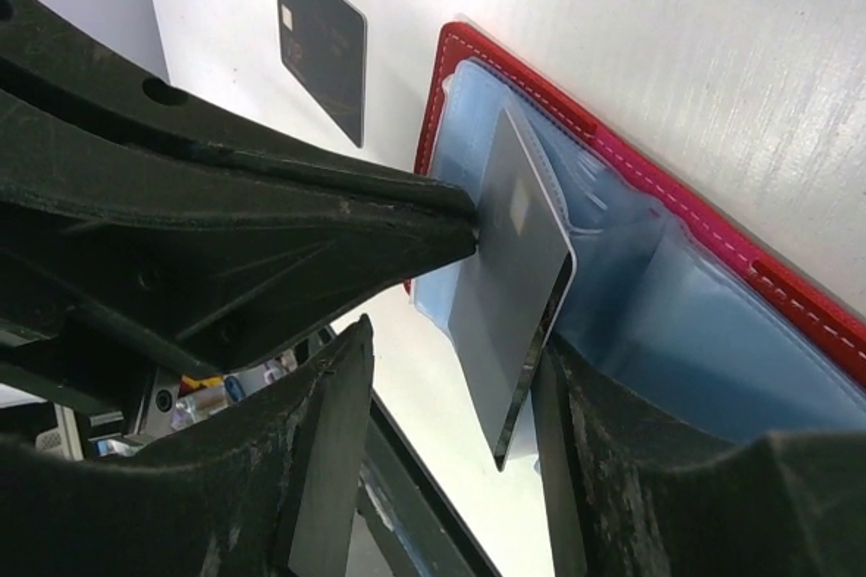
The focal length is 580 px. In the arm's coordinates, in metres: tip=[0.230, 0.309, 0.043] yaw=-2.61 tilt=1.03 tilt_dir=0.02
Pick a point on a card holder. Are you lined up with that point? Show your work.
Card holder: pixel (656, 313)
Where the gripper would land if it went straight down: (482, 322)
Error right in the picture ≈ 0.048 m
Error up in the picture ≈ 0.023 m
Picture right, in the arm's axes = (cos(yaw), sin(yaw)) = (cos(-2.61), sin(-2.61)) = (-0.862, -0.507)
Picture up, in the arm's axes = (-sin(yaw), cos(yaw)) = (0.507, -0.862)
Move = error right * picture right + error up * picture up = 0.048 * (-0.862, -0.507) + 0.023 * (0.507, -0.862) = (-0.030, -0.044) m
Target = tip + move = (0.230, 0.309) + (-0.030, -0.044) = (0.200, 0.265) m
Distance to move = sqrt((-0.030)^2 + (-0.044)^2) = 0.053 m
Lined up (within 0.02 m)? 0.053 >= 0.02, so no
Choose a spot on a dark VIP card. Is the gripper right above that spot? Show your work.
Dark VIP card: pixel (320, 28)
Where the gripper would land if it went straight down: (482, 322)
Error right in the picture ≈ -0.129 m
Error up in the picture ≈ 0.068 m
Picture right, in the arm's axes = (cos(yaw), sin(yaw)) = (cos(-2.61), sin(-2.61)) = (-0.862, -0.507)
Picture up, in the arm's axes = (-sin(yaw), cos(yaw)) = (0.507, -0.862)
Move = error right * picture right + error up * picture up = -0.129 * (-0.862, -0.507) + 0.068 * (0.507, -0.862) = (0.146, 0.007) m
Target = tip + move = (0.230, 0.309) + (0.146, 0.007) = (0.376, 0.316) m
Distance to move = sqrt(0.146^2 + 0.007^2) = 0.146 m
Lined up (within 0.02 m)? 0.146 >= 0.02, so no
